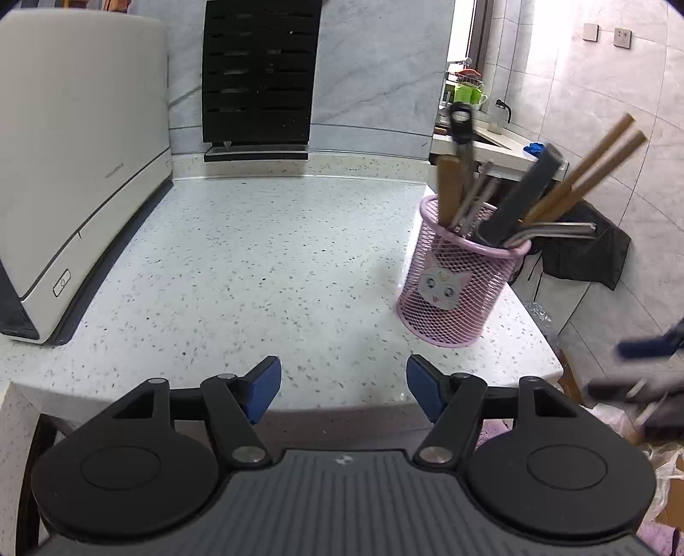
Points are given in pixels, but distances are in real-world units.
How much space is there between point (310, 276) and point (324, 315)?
0.05 m

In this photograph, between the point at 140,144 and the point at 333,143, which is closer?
the point at 140,144

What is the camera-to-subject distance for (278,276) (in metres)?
0.29

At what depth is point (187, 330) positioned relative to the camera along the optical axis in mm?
228

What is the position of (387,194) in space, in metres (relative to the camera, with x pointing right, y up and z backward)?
(0.067, 0.140, -0.469)

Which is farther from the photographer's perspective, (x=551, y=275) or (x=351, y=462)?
(x=551, y=275)

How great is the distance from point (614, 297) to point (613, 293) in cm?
1.6

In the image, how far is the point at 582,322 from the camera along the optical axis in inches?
38.32

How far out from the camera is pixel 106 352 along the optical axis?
197 millimetres

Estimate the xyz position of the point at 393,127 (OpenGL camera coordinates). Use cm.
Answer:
(8.2, 26.0, -47.1)

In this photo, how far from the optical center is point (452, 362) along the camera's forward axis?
0.23 m

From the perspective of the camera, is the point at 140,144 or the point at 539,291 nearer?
the point at 140,144

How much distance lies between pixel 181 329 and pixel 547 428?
0.24 m

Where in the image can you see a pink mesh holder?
[458, 282]

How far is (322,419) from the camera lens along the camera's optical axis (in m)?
0.20

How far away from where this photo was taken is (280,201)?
1.365ft

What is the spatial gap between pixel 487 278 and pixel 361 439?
0.14 meters

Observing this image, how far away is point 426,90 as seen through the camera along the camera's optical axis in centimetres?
43.3
